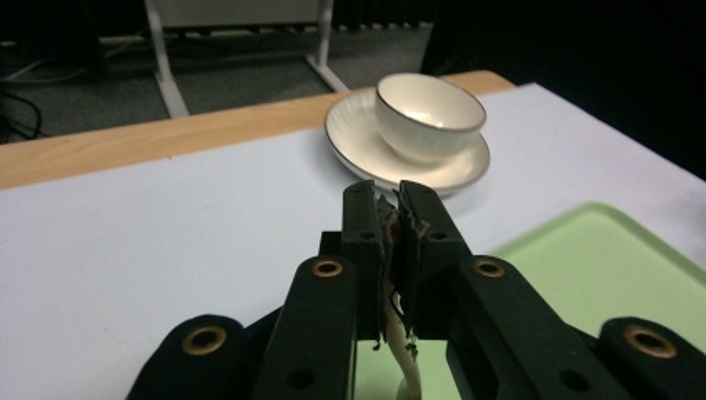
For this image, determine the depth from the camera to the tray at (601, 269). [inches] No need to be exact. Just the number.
13
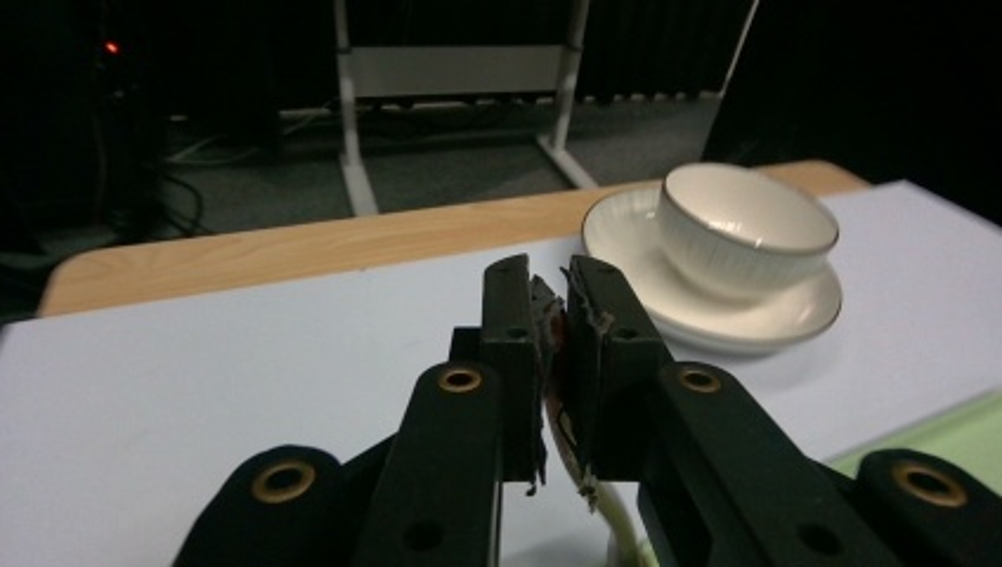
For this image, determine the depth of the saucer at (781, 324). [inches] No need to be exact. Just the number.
13
